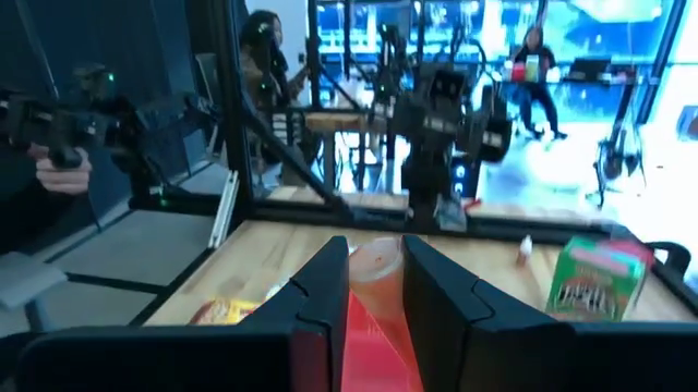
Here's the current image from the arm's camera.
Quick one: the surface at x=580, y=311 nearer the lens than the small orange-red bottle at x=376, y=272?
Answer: Nope.
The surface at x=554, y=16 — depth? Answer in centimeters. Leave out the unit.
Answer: 350.4
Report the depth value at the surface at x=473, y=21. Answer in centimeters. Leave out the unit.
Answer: 352.2
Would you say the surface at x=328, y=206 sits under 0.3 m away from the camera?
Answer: Nope.
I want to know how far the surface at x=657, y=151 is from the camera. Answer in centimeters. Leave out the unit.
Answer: 365.6
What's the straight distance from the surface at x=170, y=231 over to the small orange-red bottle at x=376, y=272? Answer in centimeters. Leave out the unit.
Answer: 273.4
